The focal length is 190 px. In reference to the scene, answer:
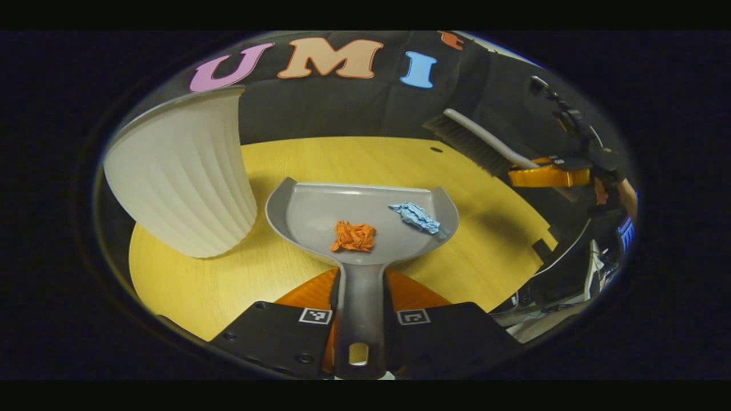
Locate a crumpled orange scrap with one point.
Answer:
(353, 236)

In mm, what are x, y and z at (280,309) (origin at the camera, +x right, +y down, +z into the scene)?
(-42, 58, 69)

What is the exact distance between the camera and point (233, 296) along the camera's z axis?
142 millimetres

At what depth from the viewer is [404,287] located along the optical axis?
107 millimetres

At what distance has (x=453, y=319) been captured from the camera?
2.41 inches

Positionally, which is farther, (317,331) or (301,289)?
(301,289)

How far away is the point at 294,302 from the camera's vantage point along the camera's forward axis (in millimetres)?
85

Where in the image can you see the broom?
(479, 143)

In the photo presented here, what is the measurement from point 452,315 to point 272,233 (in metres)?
0.241

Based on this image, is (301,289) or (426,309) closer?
(426,309)

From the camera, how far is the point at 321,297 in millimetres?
94

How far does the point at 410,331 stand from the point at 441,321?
16mm

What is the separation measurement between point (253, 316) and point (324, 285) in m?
0.057

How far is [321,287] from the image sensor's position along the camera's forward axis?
106 millimetres

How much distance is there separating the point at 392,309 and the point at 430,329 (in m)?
0.028

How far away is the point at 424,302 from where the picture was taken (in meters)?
0.087

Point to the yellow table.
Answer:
[240,273]

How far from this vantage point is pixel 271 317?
0.201 feet

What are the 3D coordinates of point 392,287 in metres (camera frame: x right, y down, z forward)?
(0.018, 0.060, 0.107)

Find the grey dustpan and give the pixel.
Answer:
[319,213]

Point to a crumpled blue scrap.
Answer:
[417,217]

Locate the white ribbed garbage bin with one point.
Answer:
(183, 171)
